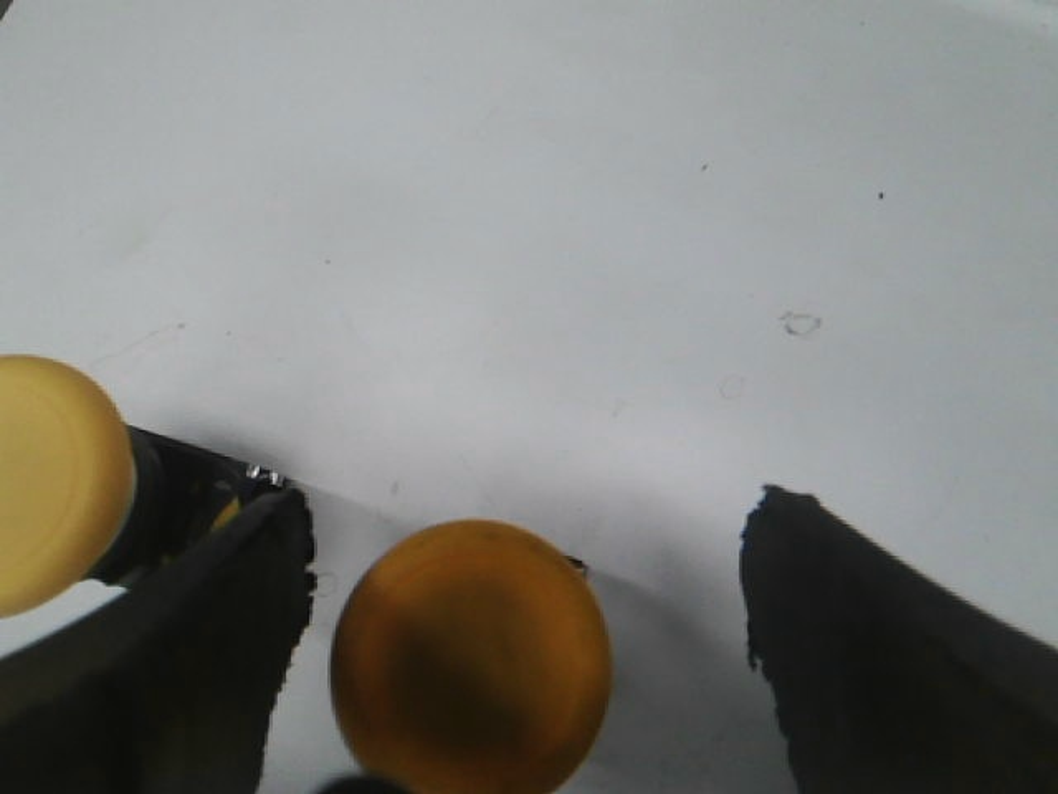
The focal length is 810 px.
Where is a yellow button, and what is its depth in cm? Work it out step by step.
Pixel: (68, 475)
Edges: (67, 366), (67, 586)
Size in the image = 586 - 366 = 220 px
Actual size ≈ 3.2 cm
Depth = focal length · actual size / size in the image = 810 · 3.2 / 220 = 11.8 cm
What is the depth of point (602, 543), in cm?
18.7
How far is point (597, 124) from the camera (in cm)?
21.8
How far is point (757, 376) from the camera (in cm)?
19.7
